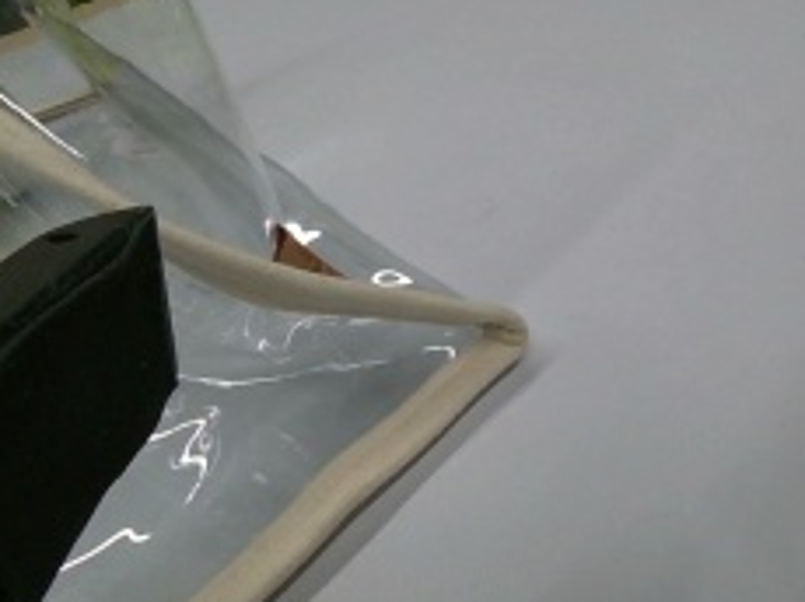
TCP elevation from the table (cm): 6.2
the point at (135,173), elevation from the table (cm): 0.0
